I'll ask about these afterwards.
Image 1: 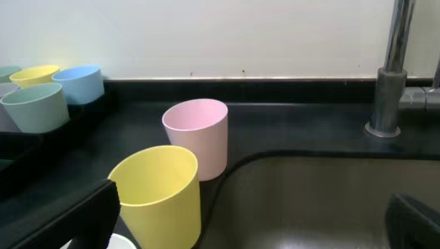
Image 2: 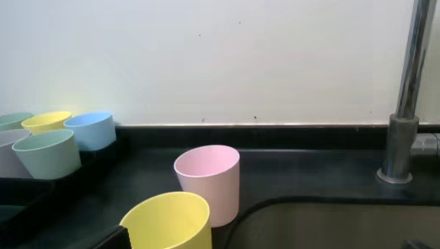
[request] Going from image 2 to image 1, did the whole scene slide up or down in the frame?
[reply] up
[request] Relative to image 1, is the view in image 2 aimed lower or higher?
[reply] higher
